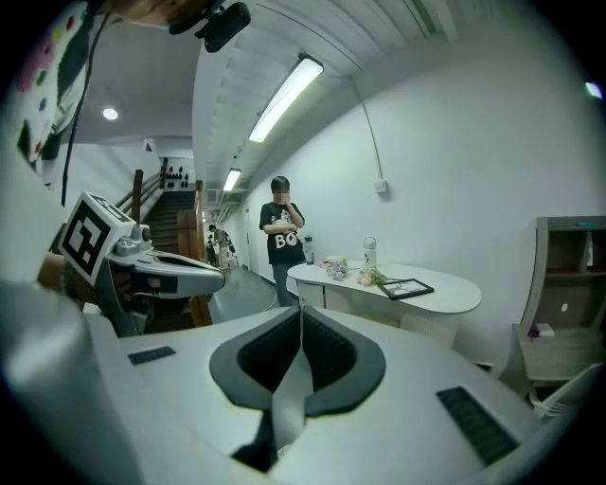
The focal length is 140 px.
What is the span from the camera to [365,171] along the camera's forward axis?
103.6 cm

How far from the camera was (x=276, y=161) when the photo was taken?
2242mm

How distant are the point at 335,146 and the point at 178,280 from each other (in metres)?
1.53

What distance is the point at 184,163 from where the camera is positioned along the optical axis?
13.283ft

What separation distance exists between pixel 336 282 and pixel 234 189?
12.517 ft

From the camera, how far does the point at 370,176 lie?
101.2 cm

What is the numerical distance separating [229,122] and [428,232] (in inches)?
97.34

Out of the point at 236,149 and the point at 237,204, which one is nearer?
the point at 236,149

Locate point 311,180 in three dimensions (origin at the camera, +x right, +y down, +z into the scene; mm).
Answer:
(85, -672, 1594)

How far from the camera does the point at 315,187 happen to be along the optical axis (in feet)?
5.06

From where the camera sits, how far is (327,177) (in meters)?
1.39

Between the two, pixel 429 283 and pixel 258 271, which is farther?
pixel 258 271

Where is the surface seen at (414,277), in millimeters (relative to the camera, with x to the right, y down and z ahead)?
(586, 206, 636)

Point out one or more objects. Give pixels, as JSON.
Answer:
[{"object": "table", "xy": [459, 294]}]

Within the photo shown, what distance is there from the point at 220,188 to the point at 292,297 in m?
3.45

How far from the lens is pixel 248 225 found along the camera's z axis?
393.6 cm

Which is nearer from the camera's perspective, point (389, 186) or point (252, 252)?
point (389, 186)

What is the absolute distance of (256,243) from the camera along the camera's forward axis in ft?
11.62
